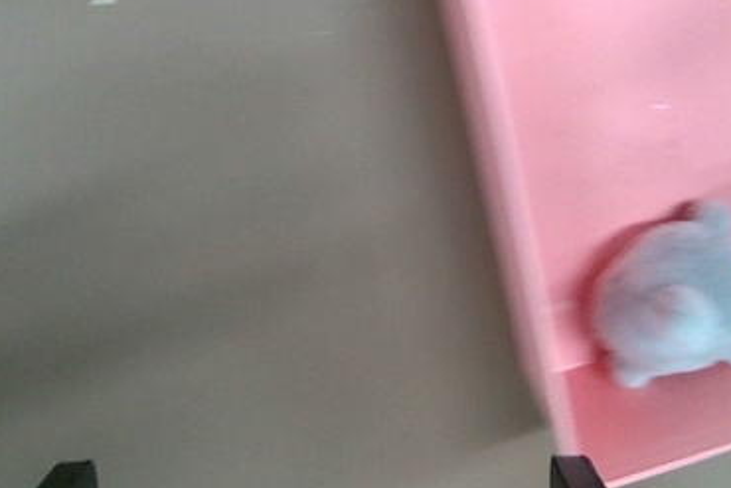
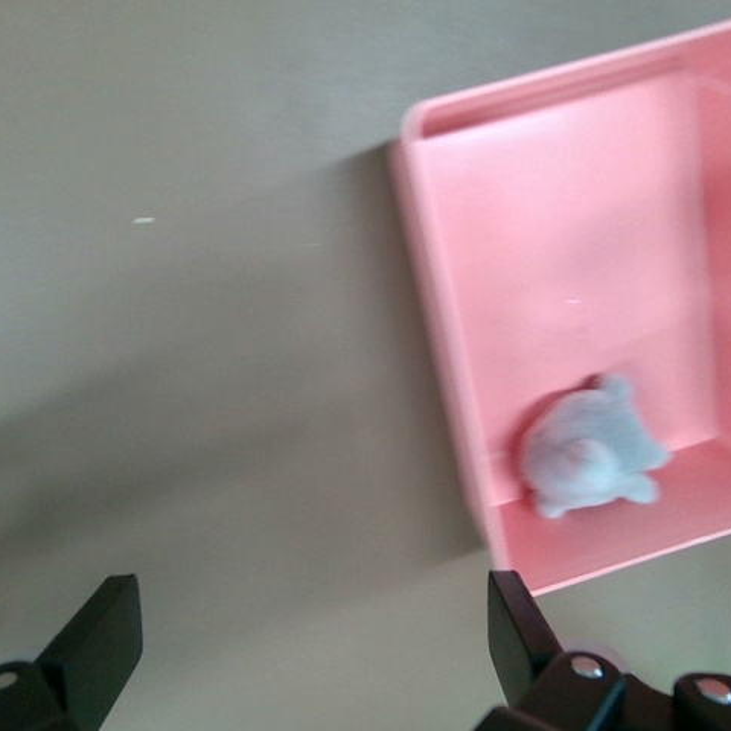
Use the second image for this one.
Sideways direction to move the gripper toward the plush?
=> right
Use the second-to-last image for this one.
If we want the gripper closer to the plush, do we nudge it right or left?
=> right
